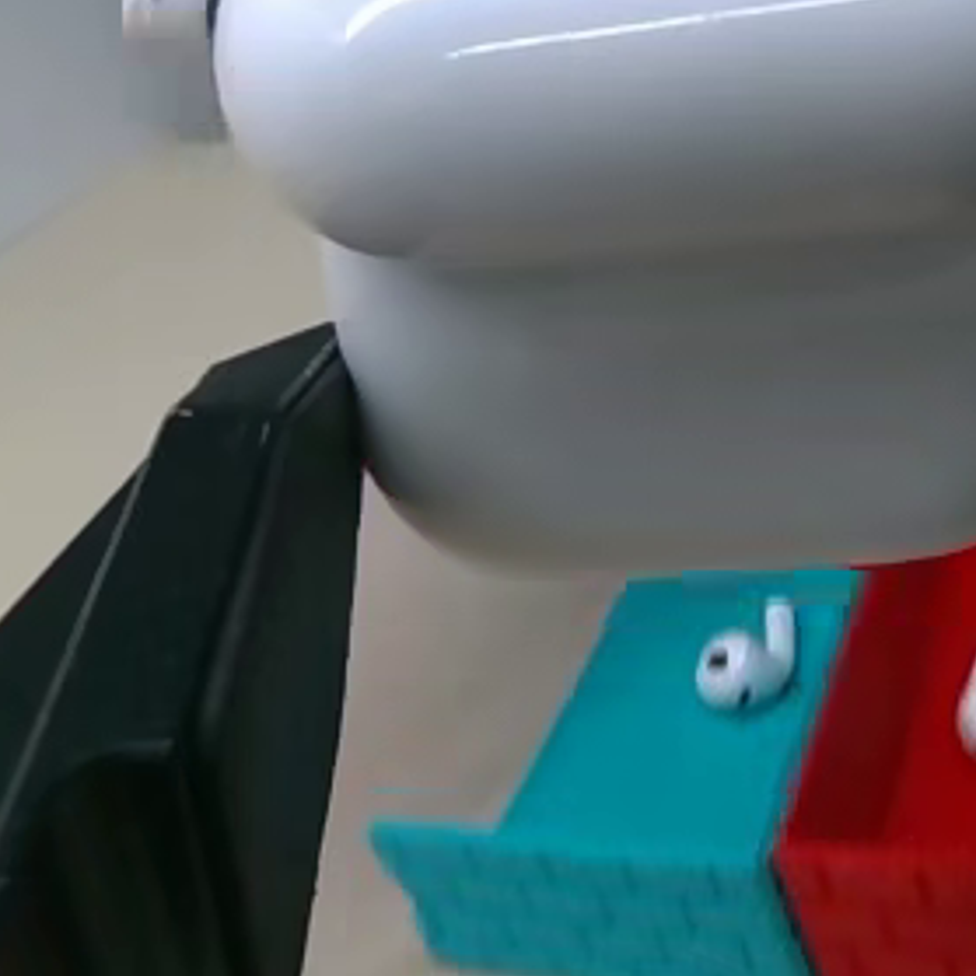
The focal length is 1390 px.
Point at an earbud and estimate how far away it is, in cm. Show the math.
Position in the image: (746, 673)
Edge pixels: (700, 696), (794, 636)
Span in the image = sqrt((794 - 700)^2 + (696 - 636)^2) = 112 px
Physical span: about 2.2 cm
Depth = focal length * physical span / span in the image = 1390 * 2.2 / 112 = 27.3 cm
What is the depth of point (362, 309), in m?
0.087
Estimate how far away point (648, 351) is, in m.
0.086
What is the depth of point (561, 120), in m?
0.072
